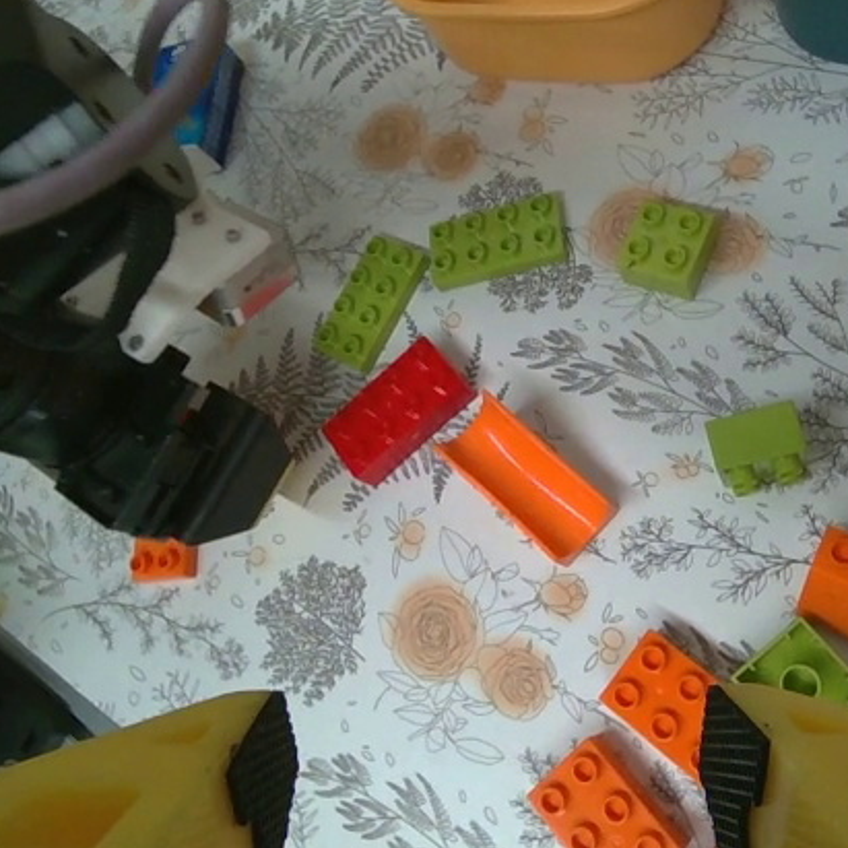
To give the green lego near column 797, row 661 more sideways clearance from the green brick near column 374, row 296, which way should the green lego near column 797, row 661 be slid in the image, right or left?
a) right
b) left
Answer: a
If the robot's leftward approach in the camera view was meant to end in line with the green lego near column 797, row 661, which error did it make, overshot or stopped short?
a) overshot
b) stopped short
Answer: a
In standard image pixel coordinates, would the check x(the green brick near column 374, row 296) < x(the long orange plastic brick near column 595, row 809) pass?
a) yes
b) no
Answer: a
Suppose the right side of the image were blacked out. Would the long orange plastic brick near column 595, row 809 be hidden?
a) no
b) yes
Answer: b
